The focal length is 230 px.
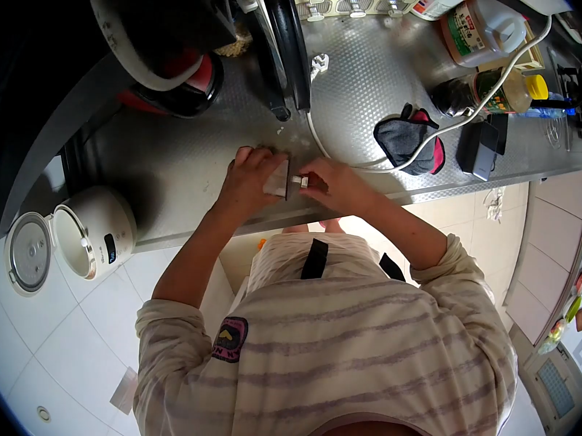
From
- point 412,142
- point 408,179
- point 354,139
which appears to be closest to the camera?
point 412,142

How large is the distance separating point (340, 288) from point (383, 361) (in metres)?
0.104

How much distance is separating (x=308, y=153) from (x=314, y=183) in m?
0.085

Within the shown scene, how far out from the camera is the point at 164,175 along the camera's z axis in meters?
0.453

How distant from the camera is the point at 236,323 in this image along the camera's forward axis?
0.229 m

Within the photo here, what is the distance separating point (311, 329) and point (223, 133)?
38.9 cm

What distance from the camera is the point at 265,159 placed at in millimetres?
352

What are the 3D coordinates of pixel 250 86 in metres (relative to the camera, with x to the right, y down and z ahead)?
(-0.081, -0.259, 0.382)

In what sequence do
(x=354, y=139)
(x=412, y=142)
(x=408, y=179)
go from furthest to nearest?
1. (x=354, y=139)
2. (x=408, y=179)
3. (x=412, y=142)

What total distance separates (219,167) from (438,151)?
462mm

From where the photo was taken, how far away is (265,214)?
1.571 feet

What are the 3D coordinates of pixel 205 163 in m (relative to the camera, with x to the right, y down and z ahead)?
(-0.181, -0.116, 0.442)

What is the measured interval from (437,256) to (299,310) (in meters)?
0.227

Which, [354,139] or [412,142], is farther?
[354,139]

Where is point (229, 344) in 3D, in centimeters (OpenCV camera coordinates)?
(-6.3, 12.8, 19.5)

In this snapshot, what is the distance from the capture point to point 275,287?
0.272 metres

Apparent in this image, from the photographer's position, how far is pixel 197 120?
41.0cm

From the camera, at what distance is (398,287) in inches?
9.35

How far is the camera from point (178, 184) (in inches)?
18.07

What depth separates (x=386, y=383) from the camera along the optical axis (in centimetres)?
14.6

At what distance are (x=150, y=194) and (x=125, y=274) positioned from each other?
0.389 metres

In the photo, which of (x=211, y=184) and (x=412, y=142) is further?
(x=211, y=184)
